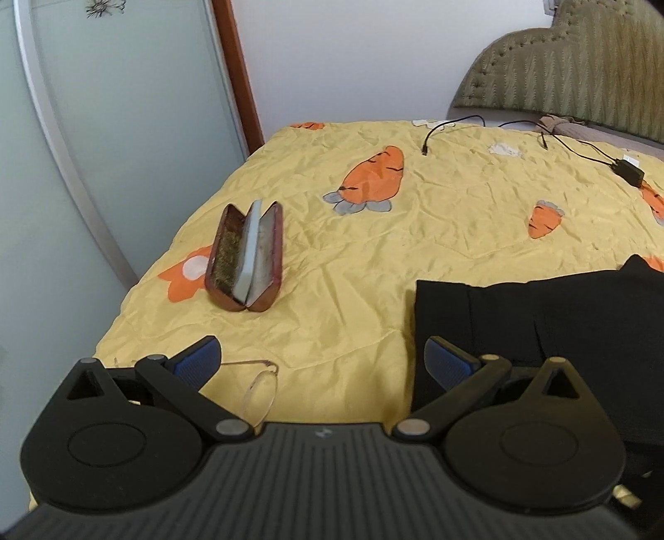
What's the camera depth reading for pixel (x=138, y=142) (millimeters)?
I'd estimate 627 millimetres.

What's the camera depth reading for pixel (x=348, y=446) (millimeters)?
I'd estimate 57 millimetres.

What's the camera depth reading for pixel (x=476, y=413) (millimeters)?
I'd estimate 63 millimetres.

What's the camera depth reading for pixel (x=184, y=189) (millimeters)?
I'd estimate 832 millimetres.

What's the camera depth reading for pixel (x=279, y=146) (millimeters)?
I'd estimate 641 millimetres.

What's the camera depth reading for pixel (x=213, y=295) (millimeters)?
I'd estimate 278 millimetres.

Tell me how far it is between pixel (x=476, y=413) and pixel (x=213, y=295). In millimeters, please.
Estimated: 258 millimetres.

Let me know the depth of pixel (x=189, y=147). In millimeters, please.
Its depth is about 833 millimetres.

